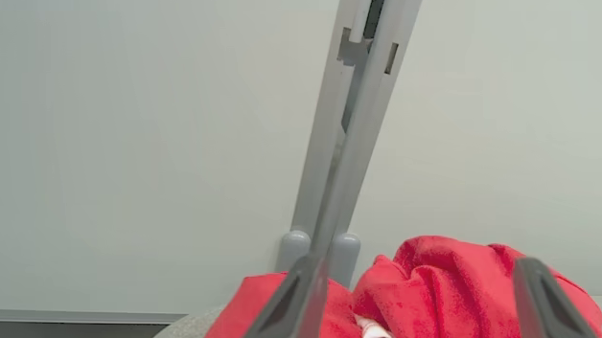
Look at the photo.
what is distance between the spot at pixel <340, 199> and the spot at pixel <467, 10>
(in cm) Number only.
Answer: 27.6
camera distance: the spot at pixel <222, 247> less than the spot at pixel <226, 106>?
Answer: No.
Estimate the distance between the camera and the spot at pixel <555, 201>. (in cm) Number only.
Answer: 66.2
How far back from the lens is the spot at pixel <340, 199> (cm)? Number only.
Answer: 62.6
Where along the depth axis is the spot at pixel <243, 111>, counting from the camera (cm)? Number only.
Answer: 55.9
